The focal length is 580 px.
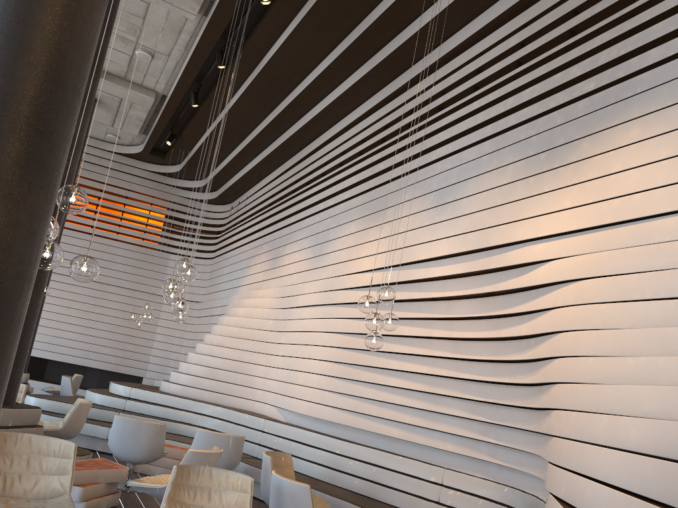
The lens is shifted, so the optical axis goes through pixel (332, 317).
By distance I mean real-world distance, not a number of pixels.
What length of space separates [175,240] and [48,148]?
1303 centimetres

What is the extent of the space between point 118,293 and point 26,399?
18.7ft

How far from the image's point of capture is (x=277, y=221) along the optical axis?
33.6ft

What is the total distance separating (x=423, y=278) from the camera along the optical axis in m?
5.77

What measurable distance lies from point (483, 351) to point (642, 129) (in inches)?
87.5

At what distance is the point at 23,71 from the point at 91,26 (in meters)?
0.31

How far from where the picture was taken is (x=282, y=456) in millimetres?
5797

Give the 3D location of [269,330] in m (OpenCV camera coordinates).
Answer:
(-0.96, 0.20, 8.95)

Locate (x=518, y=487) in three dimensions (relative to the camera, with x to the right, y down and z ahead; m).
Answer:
(1.67, 1.54, 5.25)

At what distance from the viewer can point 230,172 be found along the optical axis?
12.5 m

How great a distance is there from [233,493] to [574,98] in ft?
12.7

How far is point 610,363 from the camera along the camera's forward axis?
3.52 metres

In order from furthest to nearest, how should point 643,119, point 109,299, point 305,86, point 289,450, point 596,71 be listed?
point 109,299 > point 305,86 > point 289,450 > point 596,71 > point 643,119

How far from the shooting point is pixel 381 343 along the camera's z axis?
4.99 metres

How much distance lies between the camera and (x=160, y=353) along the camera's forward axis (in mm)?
13819

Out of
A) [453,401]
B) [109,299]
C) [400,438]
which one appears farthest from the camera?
[109,299]

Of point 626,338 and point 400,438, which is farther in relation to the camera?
point 400,438

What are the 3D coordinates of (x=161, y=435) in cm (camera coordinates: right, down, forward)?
(-184, 128, 630)

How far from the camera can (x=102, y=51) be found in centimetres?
612

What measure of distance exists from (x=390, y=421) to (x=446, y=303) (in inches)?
61.7

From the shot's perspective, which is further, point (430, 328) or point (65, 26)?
point (430, 328)

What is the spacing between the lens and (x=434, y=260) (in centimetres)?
568
